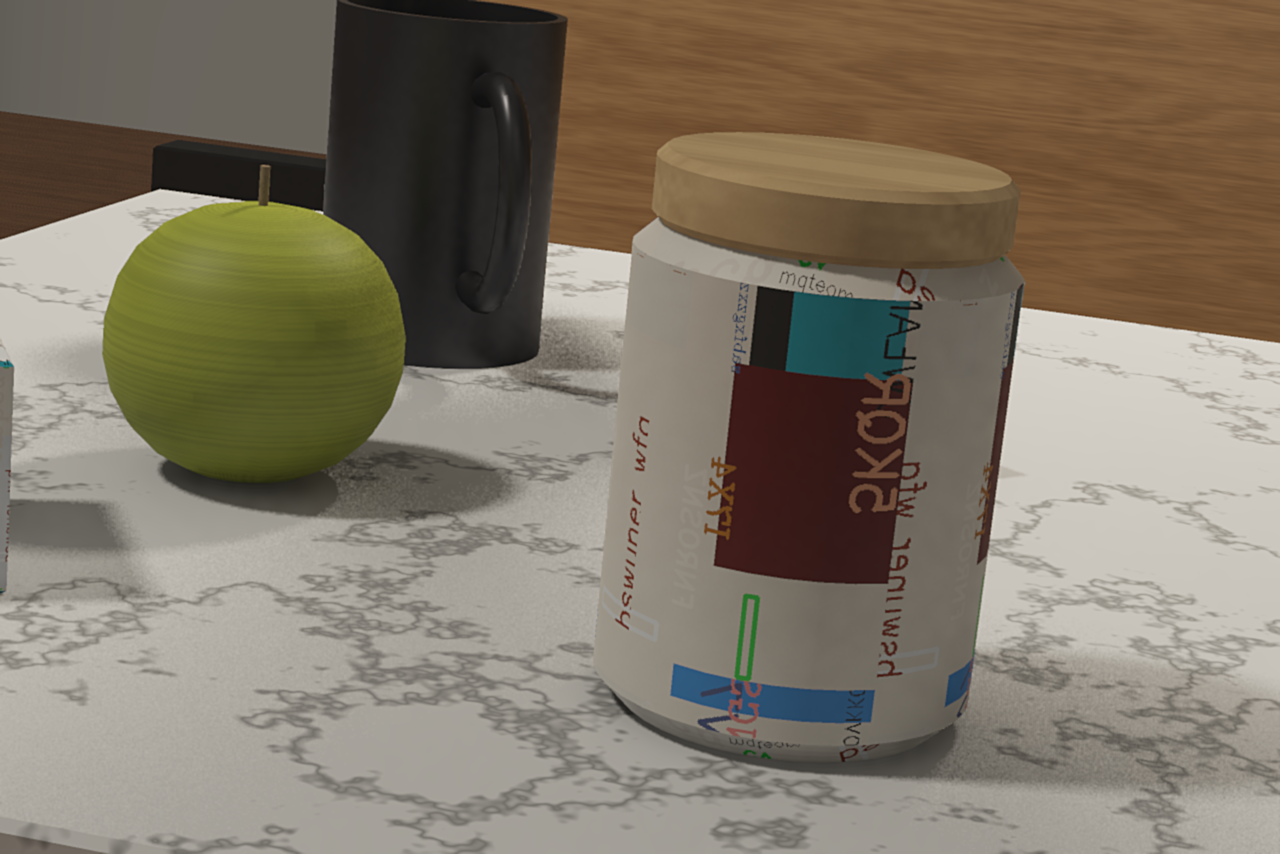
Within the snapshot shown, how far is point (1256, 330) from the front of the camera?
4.185 feet

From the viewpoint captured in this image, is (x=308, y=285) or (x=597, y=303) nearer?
(x=308, y=285)

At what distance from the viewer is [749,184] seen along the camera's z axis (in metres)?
0.484

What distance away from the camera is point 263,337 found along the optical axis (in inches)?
24.64

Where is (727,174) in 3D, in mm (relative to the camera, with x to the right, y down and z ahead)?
(17, -48, 488)

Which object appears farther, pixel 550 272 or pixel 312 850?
pixel 550 272

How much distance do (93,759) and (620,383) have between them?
0.129m

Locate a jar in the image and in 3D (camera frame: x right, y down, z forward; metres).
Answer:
[807,443], at (0.032, 0.003, 0.488)

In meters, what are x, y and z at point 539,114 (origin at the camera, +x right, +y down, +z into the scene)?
(-0.032, -0.099, 0.805)

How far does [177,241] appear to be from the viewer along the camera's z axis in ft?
2.094

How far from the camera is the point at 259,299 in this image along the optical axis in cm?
62.7

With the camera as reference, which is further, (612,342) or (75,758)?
(612,342)

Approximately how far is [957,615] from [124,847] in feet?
0.564

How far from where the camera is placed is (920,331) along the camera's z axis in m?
0.485

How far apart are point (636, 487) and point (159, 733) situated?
10.5 centimetres

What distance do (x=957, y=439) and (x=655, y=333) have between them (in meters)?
0.063

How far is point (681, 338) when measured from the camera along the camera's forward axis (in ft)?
1.625

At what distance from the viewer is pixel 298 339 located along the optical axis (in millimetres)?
628
